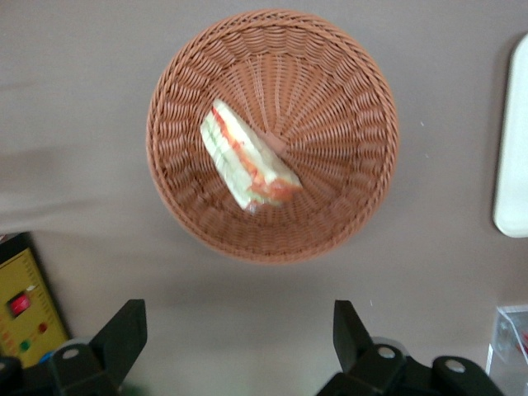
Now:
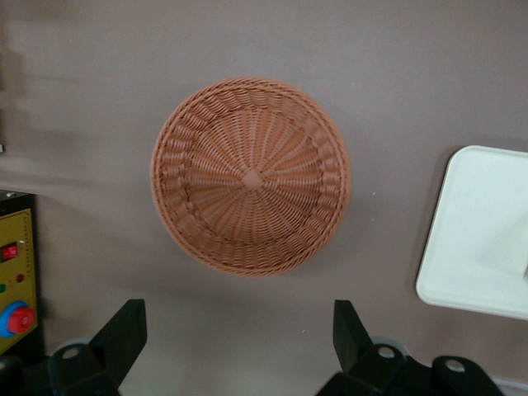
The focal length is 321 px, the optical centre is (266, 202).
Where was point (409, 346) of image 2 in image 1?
[497, 289]
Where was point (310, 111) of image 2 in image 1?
[327, 37]
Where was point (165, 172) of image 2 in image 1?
[167, 165]
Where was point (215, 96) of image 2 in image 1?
[202, 52]
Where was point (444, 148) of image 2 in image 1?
[503, 41]
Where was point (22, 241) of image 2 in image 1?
[31, 287]
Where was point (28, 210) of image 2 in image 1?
[26, 252]
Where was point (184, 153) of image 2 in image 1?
[183, 137]
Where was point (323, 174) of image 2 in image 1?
[358, 116]
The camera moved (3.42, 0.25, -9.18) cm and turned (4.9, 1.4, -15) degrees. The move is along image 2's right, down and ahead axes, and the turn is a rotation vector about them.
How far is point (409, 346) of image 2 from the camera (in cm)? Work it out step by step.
Match in image 1: (497, 289)
Lens distortion: small
Without the rotation = (497, 289) rotated by (-4.9, -1.4, 15) degrees = (459, 375)
Parallax in x = 459 − 409 = 50 px
Pixels from centre = 459 − 266 = 193 px
Depth = (focal length × move right − pixels from centre × move ahead) / parallax = (321 × 3.42 − 193 × (-9.18)) / 50 = (1097.82 − (-1771.74)) / 50 = 2869.56 / 50 = 57.4 cm
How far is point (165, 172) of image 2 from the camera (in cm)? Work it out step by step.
Match in image 1: (167, 165)
Lens distortion: small
Without the rotation = (167, 165) rotated by (-4.9, -1.4, 15) degrees = (169, 167)
Parallax in y = 167 − 172 = -5 px, too small to triangulate
Depth ≈ 48.5 cm
